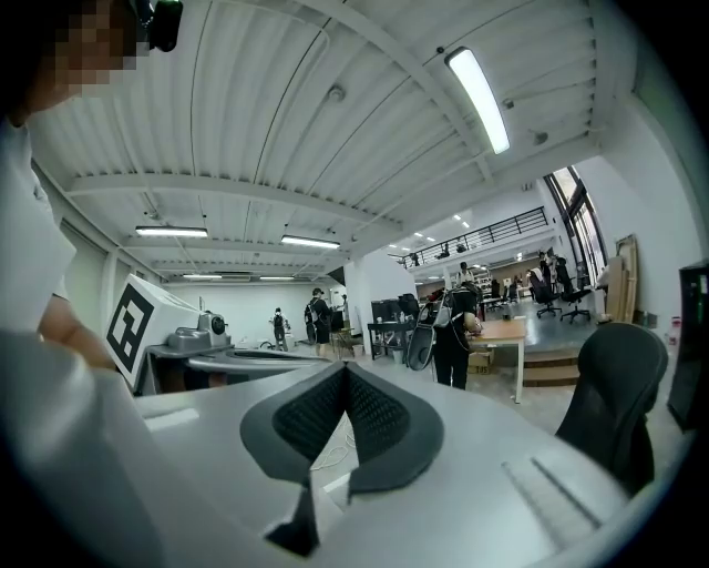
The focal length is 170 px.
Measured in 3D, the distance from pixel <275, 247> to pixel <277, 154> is 8.3 ft.
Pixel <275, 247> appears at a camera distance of 12.1 ft.
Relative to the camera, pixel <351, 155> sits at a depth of 5.3 ft.
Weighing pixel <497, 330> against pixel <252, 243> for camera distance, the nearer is pixel <497, 330>.
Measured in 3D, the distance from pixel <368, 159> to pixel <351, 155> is 0.7 ft.
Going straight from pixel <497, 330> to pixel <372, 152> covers 8.2 ft.
